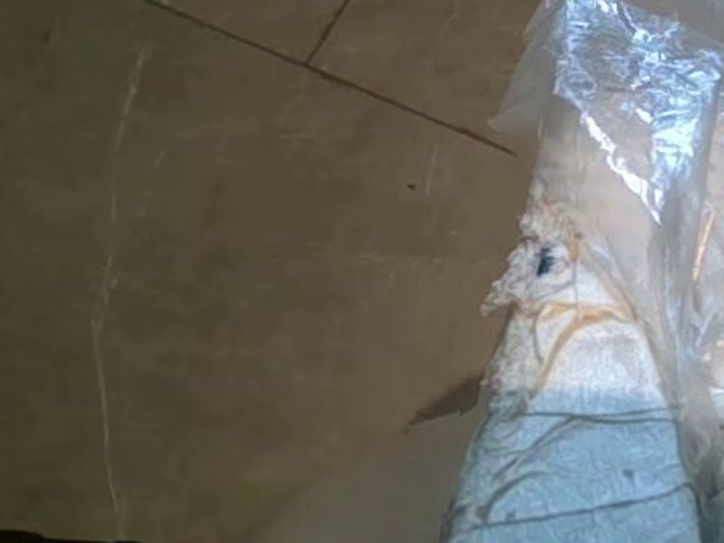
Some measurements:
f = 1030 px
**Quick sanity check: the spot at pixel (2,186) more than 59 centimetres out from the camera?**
Yes.

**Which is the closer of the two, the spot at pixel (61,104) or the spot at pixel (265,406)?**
That's the spot at pixel (265,406).

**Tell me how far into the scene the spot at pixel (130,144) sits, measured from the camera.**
Looks like 86.9 centimetres.

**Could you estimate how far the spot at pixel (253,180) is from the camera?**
About 83.3 centimetres from the camera.

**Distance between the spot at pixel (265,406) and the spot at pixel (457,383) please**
It's about 13.8 centimetres.

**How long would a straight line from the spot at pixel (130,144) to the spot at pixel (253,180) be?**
My estimate is 11.0 centimetres.

